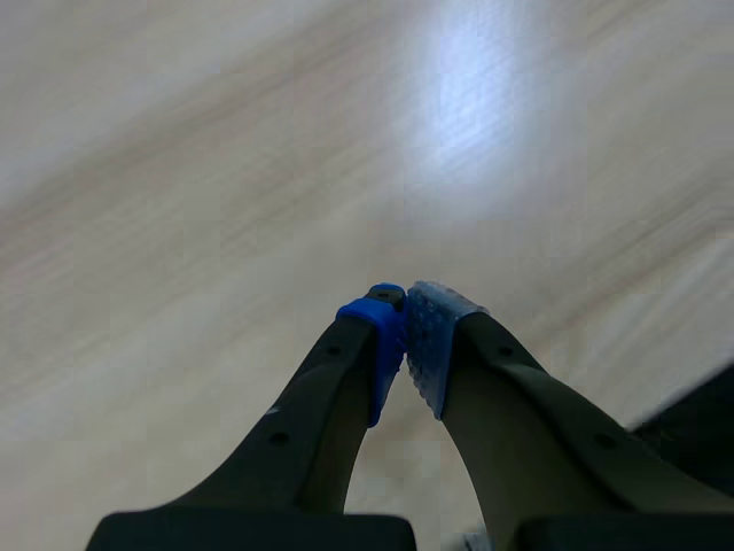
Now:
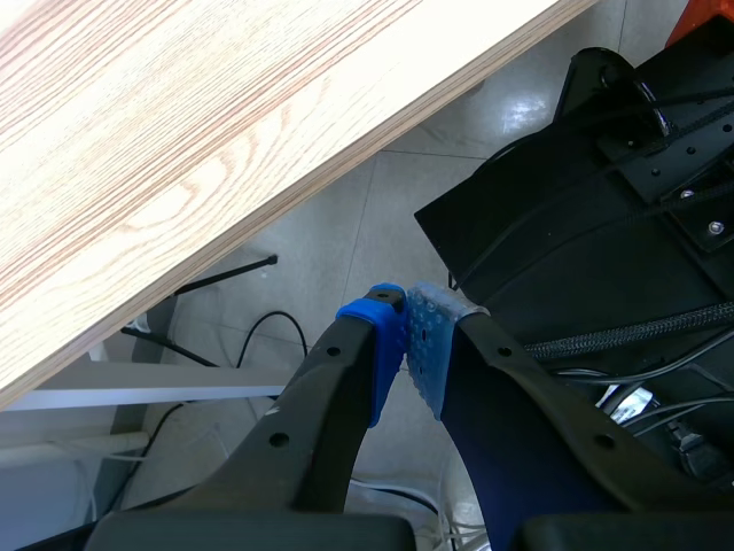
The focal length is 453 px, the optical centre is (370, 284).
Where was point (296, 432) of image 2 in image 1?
on the gripper
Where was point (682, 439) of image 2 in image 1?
out of view
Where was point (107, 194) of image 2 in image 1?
hidden
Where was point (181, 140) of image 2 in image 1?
hidden
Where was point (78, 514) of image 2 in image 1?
out of view
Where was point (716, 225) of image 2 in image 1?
out of view
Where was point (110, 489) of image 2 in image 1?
out of view
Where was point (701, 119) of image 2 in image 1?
out of view
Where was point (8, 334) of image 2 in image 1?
out of view
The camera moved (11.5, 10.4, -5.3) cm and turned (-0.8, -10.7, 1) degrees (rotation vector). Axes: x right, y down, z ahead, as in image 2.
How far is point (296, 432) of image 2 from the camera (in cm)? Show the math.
Same point in image 1: it moves with the camera, so can't triangulate
Depth by eye ≈ 6.6 cm
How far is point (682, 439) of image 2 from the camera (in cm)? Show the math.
Same point in image 1: out of view, so can't triangulate
Depth by eye ≈ 30.5 cm
